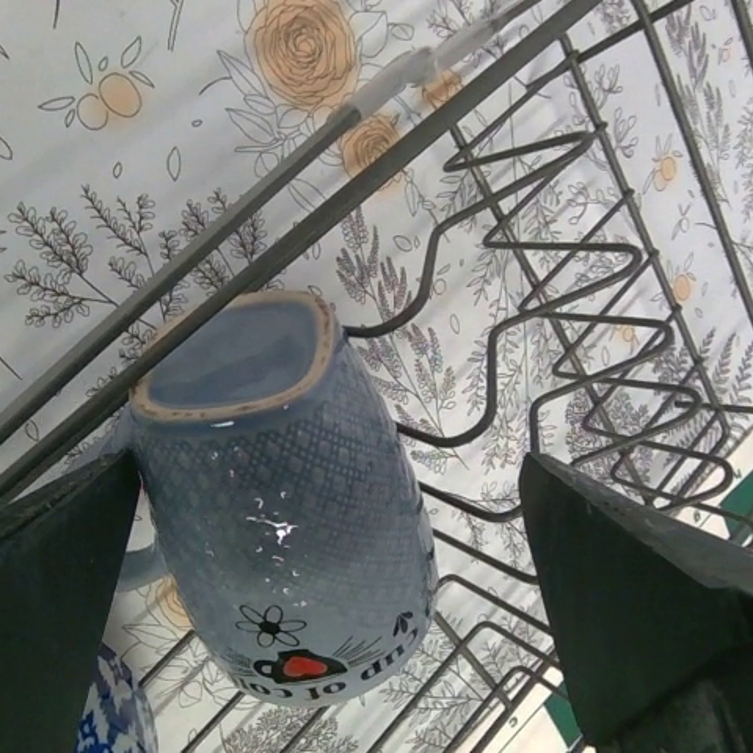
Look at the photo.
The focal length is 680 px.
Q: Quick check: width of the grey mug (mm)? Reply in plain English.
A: About 58mm.
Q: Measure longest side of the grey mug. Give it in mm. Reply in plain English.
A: That's around 93mm.
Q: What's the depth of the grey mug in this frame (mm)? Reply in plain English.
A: About 133mm from the camera.
